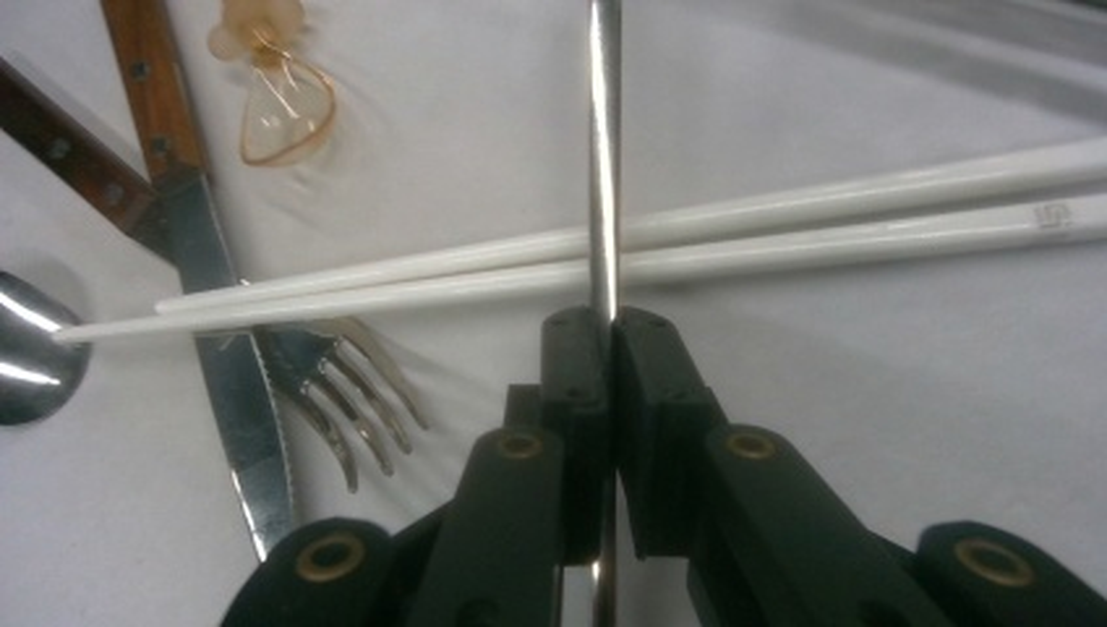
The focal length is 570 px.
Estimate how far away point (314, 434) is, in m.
0.129
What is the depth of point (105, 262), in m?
0.156
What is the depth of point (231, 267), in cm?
13.8
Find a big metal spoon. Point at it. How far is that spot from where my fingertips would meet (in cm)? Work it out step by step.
Where the fingertips would meet: pixel (597, 347), depth ≈ 11.2 cm
Big metal spoon: pixel (43, 367), depth ≈ 14.6 cm
Ahead = object depth − fingertip depth = 14.6 − 11.2 = 3.4 cm
Right of the fingertips ≈ -14.1 cm
Down from the fingertips ≈ 0.7 cm
Total distance = √(ahead² + right² + down²) = √(3.4² + (-14.1)² + 0.7²) = 14.5 cm
